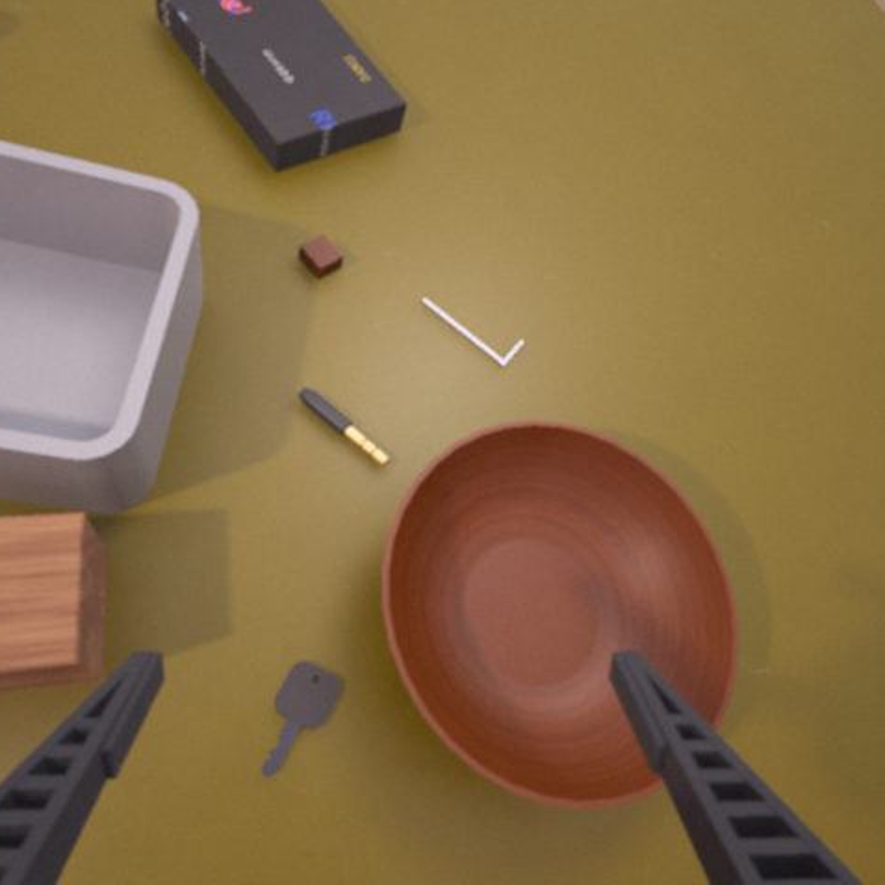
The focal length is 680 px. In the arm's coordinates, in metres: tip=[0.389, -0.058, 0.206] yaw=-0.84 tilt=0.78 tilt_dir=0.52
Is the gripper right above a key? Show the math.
Key: pixel (301, 707)
Where the gripper would land, going straight down: (310, 712)
Error right in the picture ≈ -0.004 m
Error up in the picture ≈ 0.003 m
Picture right, in the arm's axes = (cos(yaw), sin(yaw)) = (cos(-0.84), sin(-0.84)) = (0.667, -0.745)
Picture up, in the arm's axes = (-sin(yaw), cos(yaw)) = (0.745, 0.667)
Move = error right · picture right + error up · picture up = -0.004 · (0.667, -0.745) + 0.003 · (0.745, 0.667) = (0.000, 0.005) m
Goal = tip + move = (0.389, -0.058) + (0.000, 0.005) = (0.389, -0.053) m
Length of the move = √(0.000² + 0.005²) = 0.005 m
Lined up (within 0.02 m)? 0.005 < 0.02, so yes
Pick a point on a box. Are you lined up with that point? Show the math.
Box: pixel (284, 73)
Where the gripper would land, going straight down: (310, 712)
Error right in the picture ≈ -0.045 m
Error up in the picture ≈ 0.405 m
Picture right, in the arm's axes = (cos(yaw), sin(yaw)) = (cos(-0.84), sin(-0.84)) = (0.667, -0.745)
Picture up, in the arm's axes = (-sin(yaw), cos(yaw)) = (0.745, 0.667)
Move = error right · picture right + error up · picture up = -0.045 · (0.667, -0.745) + 0.405 · (0.745, 0.667) = (0.272, 0.304) m
Goal = tip + move = (0.389, -0.058) + (0.272, 0.304) = (0.661, 0.246) m
Length of the move = √(0.272² + 0.304²) = 0.408 m
Lined up (within 0.02 m)? 0.408 ≥ 0.02, so no
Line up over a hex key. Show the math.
Hex key: pixel (475, 342)
Where the gripper would land, going straight down: (310, 712)
Error right in the picture ≈ 0.093 m
Error up in the picture ≈ 0.223 m
Picture right, in the arm's axes = (cos(yaw), sin(yaw)) = (cos(-0.84), sin(-0.84)) = (0.667, -0.745)
Picture up, in the arm's axes = (-sin(yaw), cos(yaw)) = (0.745, 0.667)
Move = error right · picture right + error up · picture up = 0.093 · (0.667, -0.745) + 0.223 · (0.745, 0.667) = (0.228, 0.079) m
Goal = tip + move = (0.389, -0.058) + (0.228, 0.079) = (0.617, 0.021) m
Length of the move = √(0.228² + 0.079²) = 0.241 m
Lined up already (within 0.02 m)? 0.241 ≥ 0.02, so no
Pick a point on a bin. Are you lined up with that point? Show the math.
Bin: pixel (4, 316)
Where the gripper would land, going straight down: (310, 712)
Error right in the picture ≈ -0.177 m
Error up in the picture ≈ 0.199 m
Picture right, in the arm's axes = (cos(yaw), sin(yaw)) = (cos(-0.84), sin(-0.84)) = (0.667, -0.745)
Picture up, in the arm's axes = (-sin(yaw), cos(yaw)) = (0.745, 0.667)
Move = error right · picture right + error up · picture up = -0.177 · (0.667, -0.745) + 0.199 · (0.745, 0.667) = (0.030, 0.265) m
Goal = tip + move = (0.389, -0.058) + (0.030, 0.265) = (0.419, 0.207) m
Length of the move = √(0.030² + 0.265²) = 0.267 m
Lined up (within 0.02 m)? 0.267 ≥ 0.02, so no
